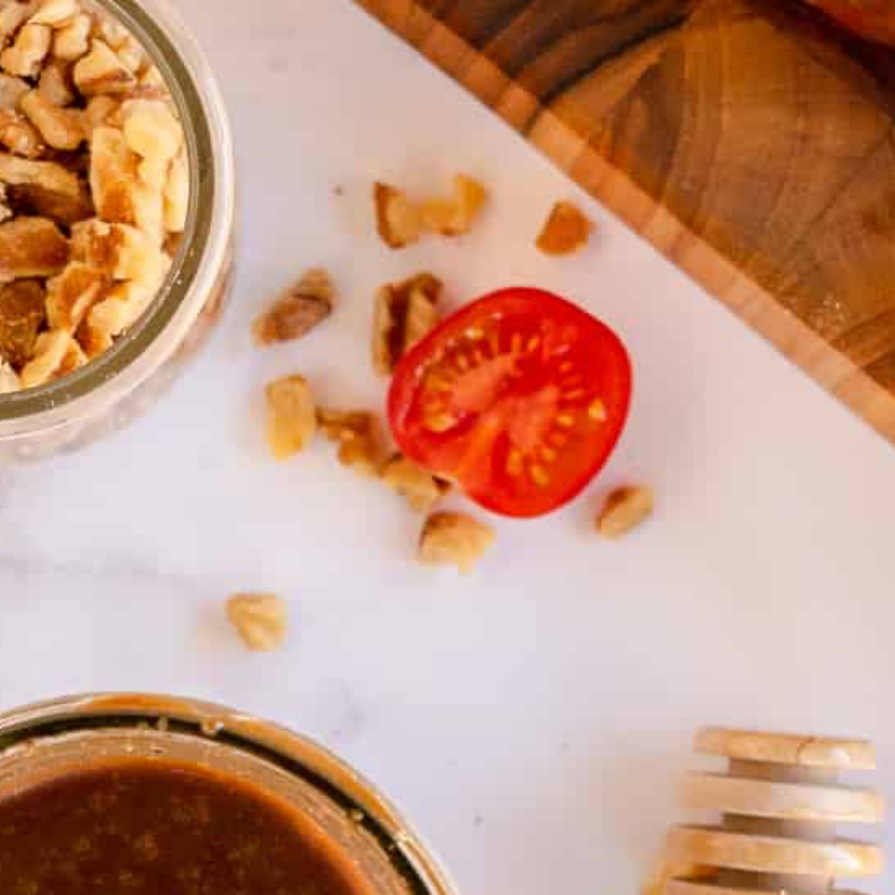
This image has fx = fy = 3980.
Give your best guess for how wide the red cherry tomato at pixel (512, 400) is. Use m.
=> I'd say 0.031 m.
Compute the depth of the red cherry tomato at pixel (512, 400) in camera coordinates. Use m.
=> About 0.547 m from the camera.
